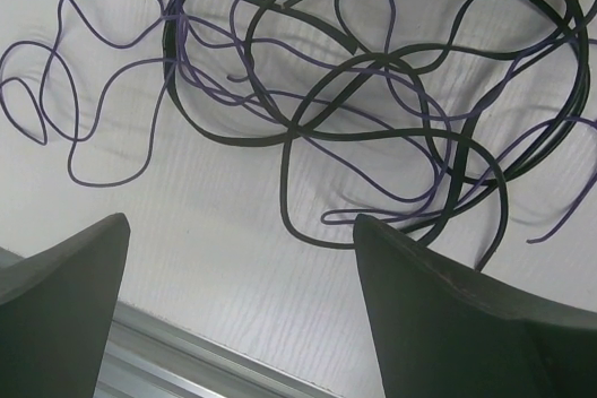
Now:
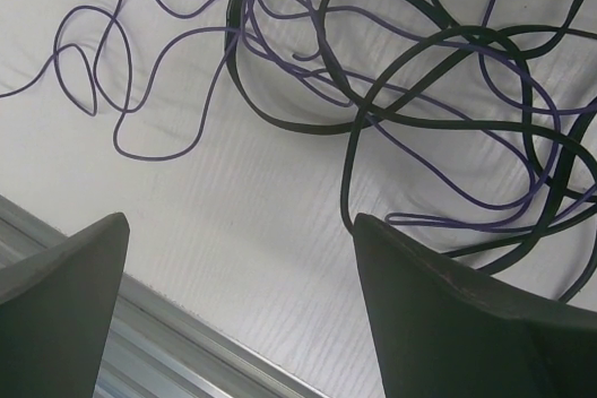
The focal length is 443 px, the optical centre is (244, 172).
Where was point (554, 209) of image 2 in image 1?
[457, 195]
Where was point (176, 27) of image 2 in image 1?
[116, 57]
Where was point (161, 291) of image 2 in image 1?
[128, 300]
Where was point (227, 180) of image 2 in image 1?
[180, 193]
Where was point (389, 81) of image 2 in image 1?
[312, 100]
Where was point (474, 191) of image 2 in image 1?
[392, 187]
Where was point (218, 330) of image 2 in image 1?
[187, 330]
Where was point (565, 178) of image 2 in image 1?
[463, 167]
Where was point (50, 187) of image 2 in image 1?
[8, 215]
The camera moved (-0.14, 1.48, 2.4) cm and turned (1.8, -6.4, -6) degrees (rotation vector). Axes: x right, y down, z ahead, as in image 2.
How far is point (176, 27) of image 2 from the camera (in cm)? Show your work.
Same point in image 1: (116, 57)
Lens distortion: small
With the camera's turn undone = (116, 57) rotated by (-1.8, 6.4, 6) degrees = (180, 65)
Shift in y = 65 − 27 = 38 px
Pixels from centre = 65 − 172 = -107 px
Depth = (focal length × move down − pixels from centre × move ahead) / shift = (443 × 1.48 − (-107) × 2.4) / 38 = (655.64 − (-256.8)) / 38 = 912.44 / 38 = 24.0 cm
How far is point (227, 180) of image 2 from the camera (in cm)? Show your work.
Same point in image 1: (180, 193)
Lens distortion: small
With the camera's turn undone = (180, 193) rotated by (-1.8, 6.4, 6) degrees = (227, 203)
Shift in y = 203 − 180 = 23 px
Pixels from centre = 203 − 172 = 31 px
Depth = (focal length × move down − pixels from centre × move ahead) / shift = (443 × 1.48 − 31 × 2.4) / 23 = (655.64 − 74.4) / 23 = 581.24 / 23 = 25.3 cm
